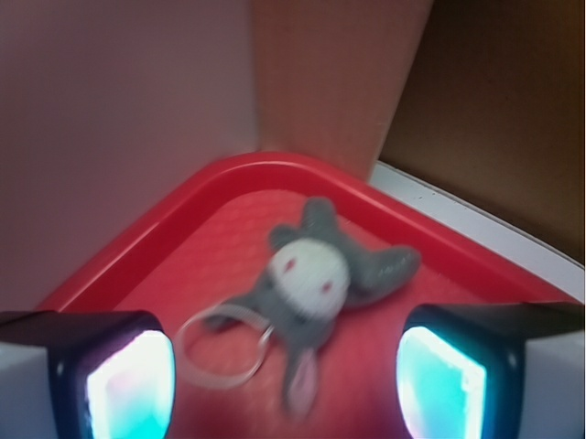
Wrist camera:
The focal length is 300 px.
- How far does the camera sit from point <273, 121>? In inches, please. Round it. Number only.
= 7
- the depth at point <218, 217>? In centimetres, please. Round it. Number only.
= 16
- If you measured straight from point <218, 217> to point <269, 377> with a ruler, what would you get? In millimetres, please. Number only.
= 84
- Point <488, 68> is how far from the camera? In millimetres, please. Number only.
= 136
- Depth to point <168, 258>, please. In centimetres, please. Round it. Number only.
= 15
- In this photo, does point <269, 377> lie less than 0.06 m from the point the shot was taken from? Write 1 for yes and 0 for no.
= 0
